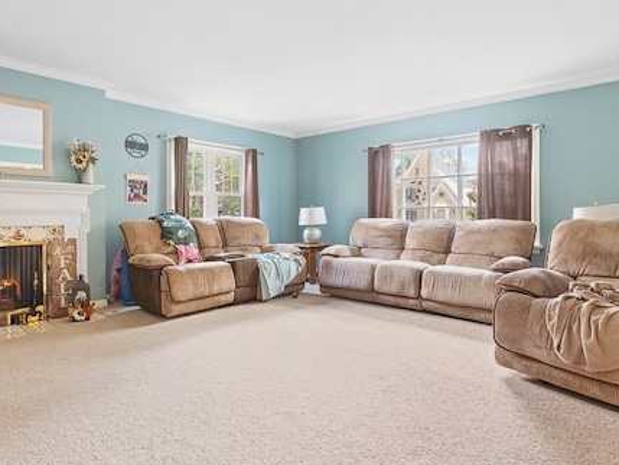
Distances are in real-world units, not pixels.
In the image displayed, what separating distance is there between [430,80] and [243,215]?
3344 mm

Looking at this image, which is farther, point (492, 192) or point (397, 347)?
point (492, 192)

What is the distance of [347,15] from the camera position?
2974 millimetres

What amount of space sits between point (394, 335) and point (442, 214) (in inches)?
105

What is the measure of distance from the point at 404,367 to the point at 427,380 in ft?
0.75

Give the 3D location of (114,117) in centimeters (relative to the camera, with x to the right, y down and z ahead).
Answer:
(-231, -136, 472)

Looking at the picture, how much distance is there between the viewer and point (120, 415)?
6.73 ft

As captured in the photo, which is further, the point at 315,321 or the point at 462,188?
the point at 462,188

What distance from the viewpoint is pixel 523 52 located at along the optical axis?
3.73m

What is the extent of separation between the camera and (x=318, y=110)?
5.68 metres

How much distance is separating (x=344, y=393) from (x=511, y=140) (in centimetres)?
387

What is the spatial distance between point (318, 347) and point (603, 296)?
1884 millimetres

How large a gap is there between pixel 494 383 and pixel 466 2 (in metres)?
2.52

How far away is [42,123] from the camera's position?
406cm

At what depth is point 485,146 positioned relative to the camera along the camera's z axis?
5.00 meters

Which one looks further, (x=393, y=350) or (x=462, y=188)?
(x=462, y=188)

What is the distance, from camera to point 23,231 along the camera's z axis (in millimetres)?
3943

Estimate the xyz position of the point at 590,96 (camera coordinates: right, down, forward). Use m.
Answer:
(3.00, -1.46, 4.38)

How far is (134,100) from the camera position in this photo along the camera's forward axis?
492 cm

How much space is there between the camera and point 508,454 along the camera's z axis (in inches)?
69.2

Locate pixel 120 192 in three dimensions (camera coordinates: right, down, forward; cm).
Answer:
(-230, -48, 485)

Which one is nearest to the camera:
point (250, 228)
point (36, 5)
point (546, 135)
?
point (36, 5)

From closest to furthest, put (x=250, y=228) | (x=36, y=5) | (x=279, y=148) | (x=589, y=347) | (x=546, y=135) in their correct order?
(x=589, y=347) < (x=36, y=5) < (x=546, y=135) < (x=250, y=228) < (x=279, y=148)
